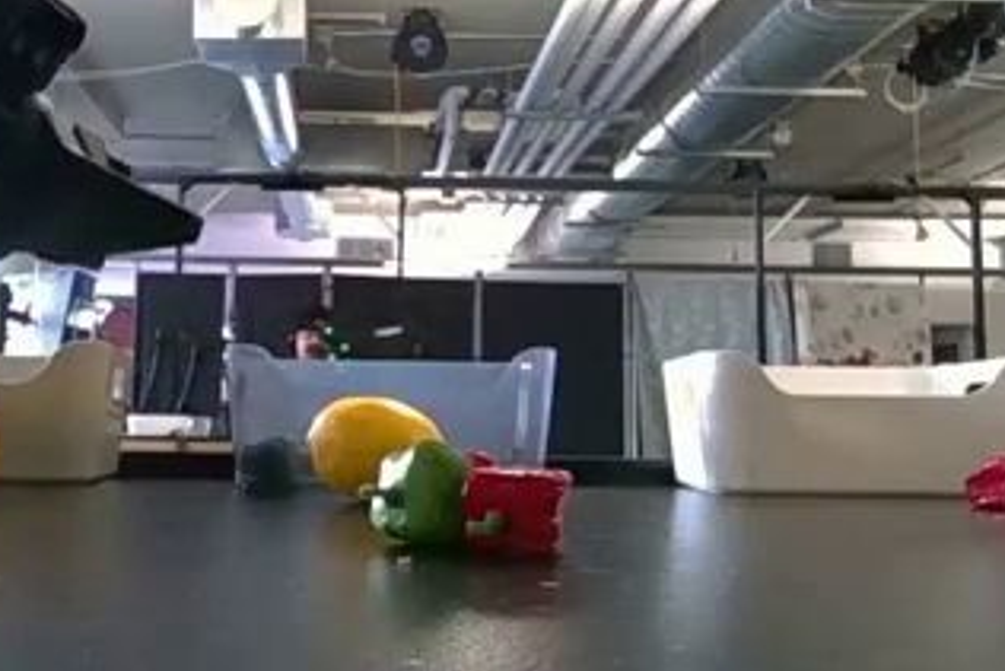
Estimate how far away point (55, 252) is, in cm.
43.7
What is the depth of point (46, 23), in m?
0.44
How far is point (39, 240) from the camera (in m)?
0.41
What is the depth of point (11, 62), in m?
0.43
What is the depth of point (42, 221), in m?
0.41
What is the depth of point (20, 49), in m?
0.43
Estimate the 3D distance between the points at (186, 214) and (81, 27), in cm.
10.9
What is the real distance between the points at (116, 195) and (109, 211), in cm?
0.7
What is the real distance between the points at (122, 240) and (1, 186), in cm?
5.0
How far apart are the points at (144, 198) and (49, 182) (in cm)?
4.0
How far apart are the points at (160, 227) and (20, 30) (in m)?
0.10
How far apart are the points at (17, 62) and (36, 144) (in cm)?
5.2
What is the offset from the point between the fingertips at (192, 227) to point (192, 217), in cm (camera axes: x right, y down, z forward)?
0.1, -0.3, -0.4
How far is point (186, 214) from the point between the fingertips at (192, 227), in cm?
0.7
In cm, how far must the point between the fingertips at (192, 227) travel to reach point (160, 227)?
1.3
